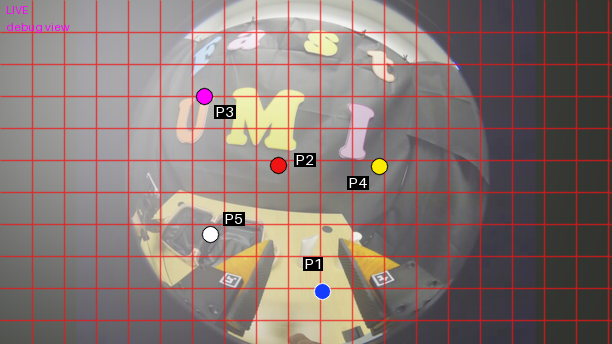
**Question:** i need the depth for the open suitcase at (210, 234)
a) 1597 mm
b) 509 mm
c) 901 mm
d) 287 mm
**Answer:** b) 509 mm

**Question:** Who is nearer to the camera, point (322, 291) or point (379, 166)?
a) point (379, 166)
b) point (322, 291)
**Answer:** b) point (322, 291)

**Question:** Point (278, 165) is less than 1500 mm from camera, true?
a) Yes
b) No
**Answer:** a) Yes

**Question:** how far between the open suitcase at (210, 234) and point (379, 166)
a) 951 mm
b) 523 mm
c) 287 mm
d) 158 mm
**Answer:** a) 951 mm

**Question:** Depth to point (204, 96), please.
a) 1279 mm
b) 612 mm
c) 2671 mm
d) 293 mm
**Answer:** b) 612 mm

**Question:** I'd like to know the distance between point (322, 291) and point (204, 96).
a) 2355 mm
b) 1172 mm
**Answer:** b) 1172 mm

